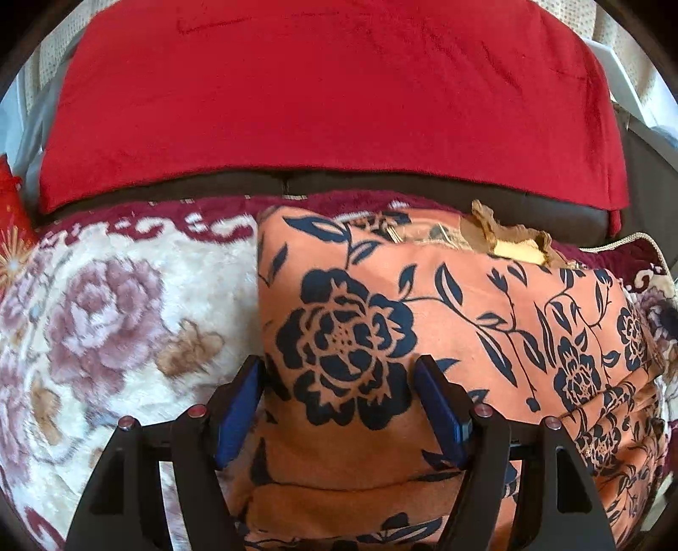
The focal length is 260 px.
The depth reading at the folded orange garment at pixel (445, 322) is 12 cm.
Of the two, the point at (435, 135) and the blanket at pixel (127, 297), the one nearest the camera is the blanket at pixel (127, 297).
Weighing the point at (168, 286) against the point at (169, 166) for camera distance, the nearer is the point at (168, 286).
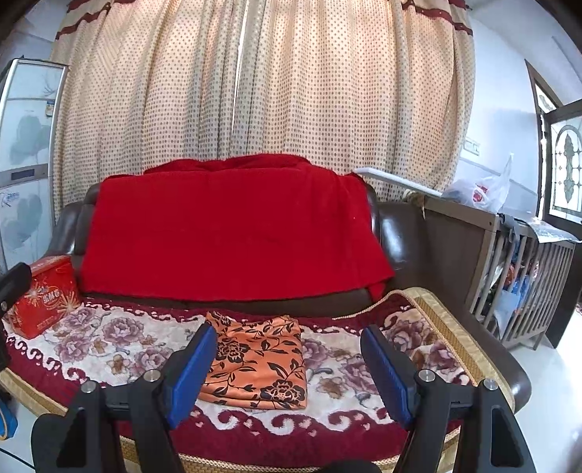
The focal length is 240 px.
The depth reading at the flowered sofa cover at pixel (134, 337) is 58 cm.
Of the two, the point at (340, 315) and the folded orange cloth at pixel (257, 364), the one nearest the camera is the folded orange cloth at pixel (257, 364).
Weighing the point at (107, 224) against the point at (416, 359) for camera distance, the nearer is the point at (416, 359).
